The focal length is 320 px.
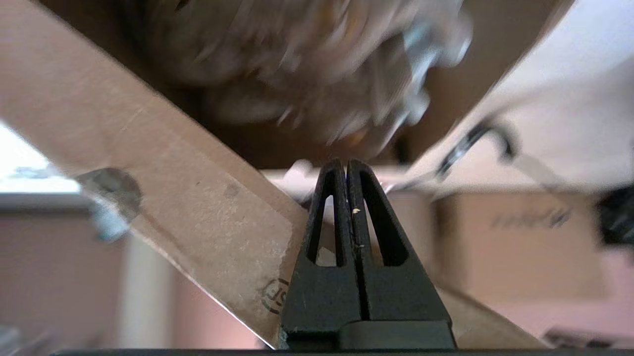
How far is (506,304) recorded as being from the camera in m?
1.046

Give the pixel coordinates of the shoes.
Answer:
(317,64)

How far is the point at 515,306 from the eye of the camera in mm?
1049

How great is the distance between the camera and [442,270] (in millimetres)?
1174
